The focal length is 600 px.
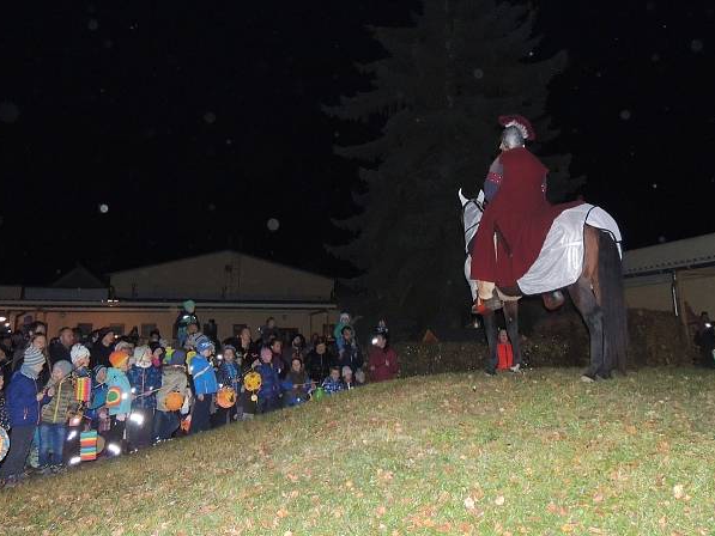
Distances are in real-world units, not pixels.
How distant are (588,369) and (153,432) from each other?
7841 millimetres

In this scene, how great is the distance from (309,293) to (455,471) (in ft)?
123

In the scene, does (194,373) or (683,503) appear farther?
(194,373)

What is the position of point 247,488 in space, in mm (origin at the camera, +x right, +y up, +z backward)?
(-1117, -2240, -6045)

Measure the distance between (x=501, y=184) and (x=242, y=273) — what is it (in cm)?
3475

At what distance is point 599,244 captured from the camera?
26.0ft

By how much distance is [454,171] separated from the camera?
2098 cm

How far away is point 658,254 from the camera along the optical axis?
2543 centimetres

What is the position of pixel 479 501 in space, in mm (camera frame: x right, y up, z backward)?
(1026, -1968, -5037)

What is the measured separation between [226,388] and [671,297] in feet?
56.6

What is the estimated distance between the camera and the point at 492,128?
2178cm

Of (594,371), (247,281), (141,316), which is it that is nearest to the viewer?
(594,371)

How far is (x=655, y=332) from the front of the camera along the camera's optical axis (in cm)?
1230

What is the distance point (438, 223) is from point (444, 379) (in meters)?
12.2

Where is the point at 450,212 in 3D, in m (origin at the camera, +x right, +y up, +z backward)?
(3.28, 1.96, -21.06)

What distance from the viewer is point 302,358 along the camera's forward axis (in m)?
15.7

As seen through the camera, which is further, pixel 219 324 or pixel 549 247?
pixel 219 324

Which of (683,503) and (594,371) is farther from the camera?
(594,371)

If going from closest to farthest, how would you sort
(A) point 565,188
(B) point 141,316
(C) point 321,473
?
(C) point 321,473 < (A) point 565,188 < (B) point 141,316

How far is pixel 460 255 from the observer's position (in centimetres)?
2086

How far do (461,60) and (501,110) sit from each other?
2.95 m

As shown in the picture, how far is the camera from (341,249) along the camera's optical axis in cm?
2487

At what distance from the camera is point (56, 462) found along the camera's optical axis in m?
10.1
